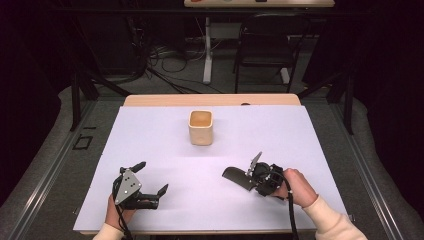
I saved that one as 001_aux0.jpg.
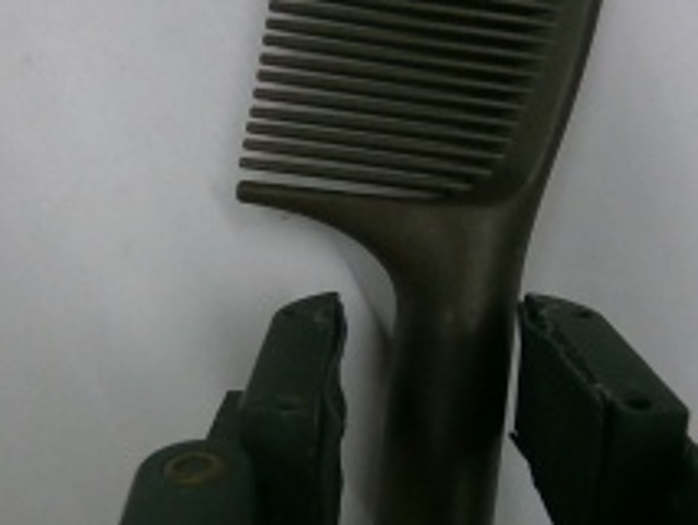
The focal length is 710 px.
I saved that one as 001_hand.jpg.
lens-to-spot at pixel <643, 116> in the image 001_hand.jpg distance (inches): 4.8
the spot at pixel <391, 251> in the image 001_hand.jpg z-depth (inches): 3.7
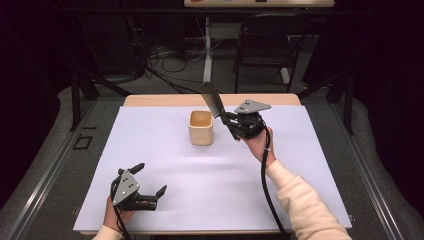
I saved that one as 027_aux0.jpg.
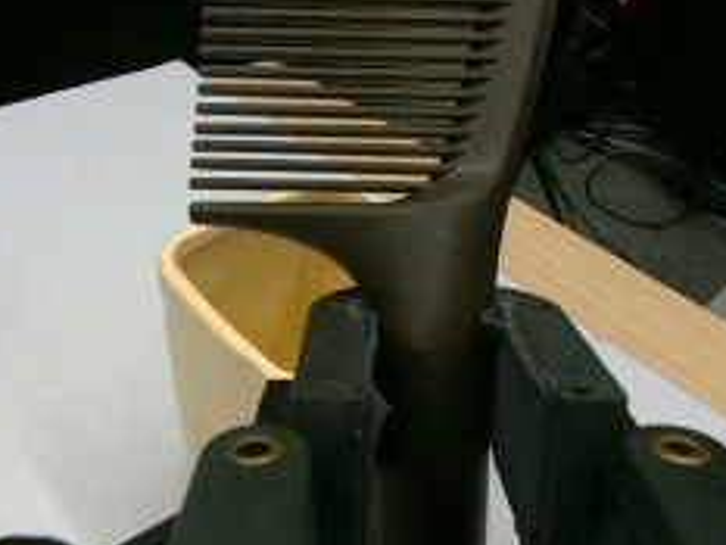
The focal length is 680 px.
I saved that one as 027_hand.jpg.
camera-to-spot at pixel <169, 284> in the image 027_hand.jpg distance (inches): 8.0
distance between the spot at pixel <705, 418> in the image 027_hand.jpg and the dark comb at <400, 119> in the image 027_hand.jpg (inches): 11.3
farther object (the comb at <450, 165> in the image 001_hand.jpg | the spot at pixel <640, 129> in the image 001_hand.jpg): spot at pixel <640, 129> in the image 001_hand.jpg
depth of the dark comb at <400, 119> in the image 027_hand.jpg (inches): 3.8
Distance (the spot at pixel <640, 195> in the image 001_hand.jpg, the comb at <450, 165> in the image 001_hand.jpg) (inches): 1.9
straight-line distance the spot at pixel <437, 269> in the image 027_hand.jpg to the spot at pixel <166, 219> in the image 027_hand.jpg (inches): 13.2
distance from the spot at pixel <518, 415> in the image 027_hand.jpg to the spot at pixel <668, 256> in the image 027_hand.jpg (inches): 61.4
